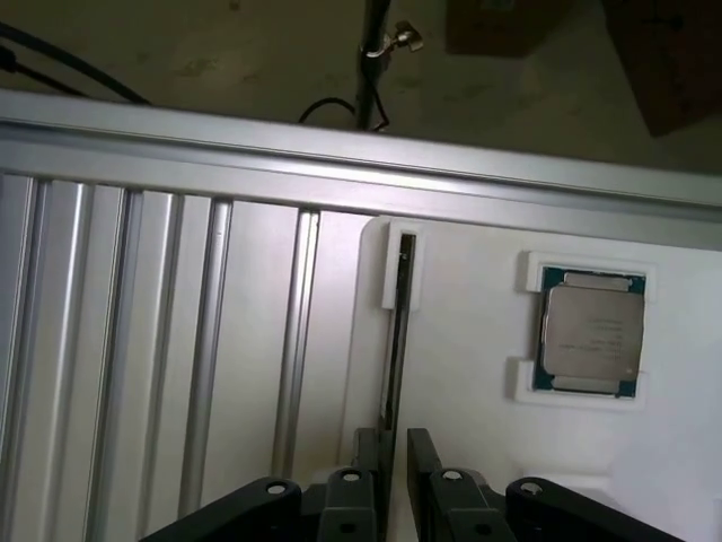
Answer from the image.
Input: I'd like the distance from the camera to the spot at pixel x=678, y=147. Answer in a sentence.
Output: The depth of the spot at pixel x=678, y=147 is 42.8 in.
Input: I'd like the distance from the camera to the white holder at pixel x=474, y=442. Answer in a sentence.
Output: The depth of the white holder at pixel x=474, y=442 is 7.6 in.
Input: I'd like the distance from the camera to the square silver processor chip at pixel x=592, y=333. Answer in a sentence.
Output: The depth of the square silver processor chip at pixel x=592, y=333 is 7.2 in.
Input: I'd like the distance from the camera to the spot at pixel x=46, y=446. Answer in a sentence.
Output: The depth of the spot at pixel x=46, y=446 is 7.6 in.
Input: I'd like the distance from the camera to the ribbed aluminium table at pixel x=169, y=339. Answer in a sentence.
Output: The depth of the ribbed aluminium table at pixel x=169, y=339 is 7.7 in.
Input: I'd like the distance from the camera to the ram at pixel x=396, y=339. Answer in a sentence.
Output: The depth of the ram at pixel x=396, y=339 is 7.4 in.
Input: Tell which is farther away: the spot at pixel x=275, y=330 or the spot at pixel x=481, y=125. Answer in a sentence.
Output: From the camera's viewpoint, the farther of the spot at pixel x=275, y=330 and the spot at pixel x=481, y=125 is the spot at pixel x=481, y=125.
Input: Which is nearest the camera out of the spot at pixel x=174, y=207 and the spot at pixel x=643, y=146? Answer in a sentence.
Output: In this photo, of the spot at pixel x=174, y=207 and the spot at pixel x=643, y=146, the one closer to the camera is the spot at pixel x=174, y=207.
